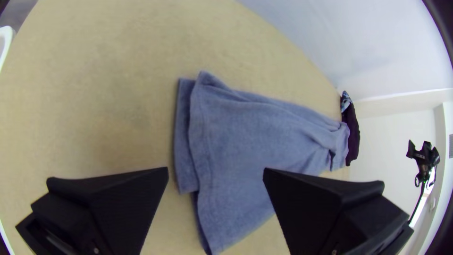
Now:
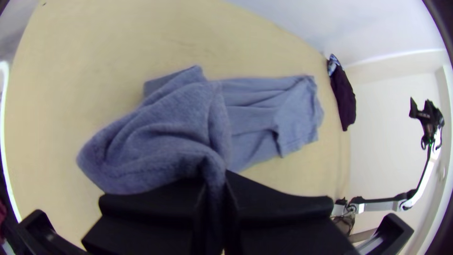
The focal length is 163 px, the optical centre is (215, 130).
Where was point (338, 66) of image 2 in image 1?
[350, 104]
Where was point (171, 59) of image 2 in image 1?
[229, 81]
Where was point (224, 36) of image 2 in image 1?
[274, 65]
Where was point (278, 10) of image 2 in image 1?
[309, 43]
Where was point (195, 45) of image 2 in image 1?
[251, 69]
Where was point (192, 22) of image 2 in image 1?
[248, 43]
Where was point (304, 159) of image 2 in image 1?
hidden
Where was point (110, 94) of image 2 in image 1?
[155, 110]
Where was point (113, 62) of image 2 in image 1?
[163, 67]
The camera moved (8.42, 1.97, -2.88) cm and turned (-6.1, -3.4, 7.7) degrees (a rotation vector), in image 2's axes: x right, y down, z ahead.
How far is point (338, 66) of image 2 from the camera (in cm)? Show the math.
In image 1: (350, 104)
Lens distortion: too large to triangulate
Estimated depth ≈ 48.1 cm
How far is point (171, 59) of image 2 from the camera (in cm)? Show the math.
In image 1: (229, 81)
Lens distortion: too large to triangulate
Estimated depth ≈ 21.7 cm
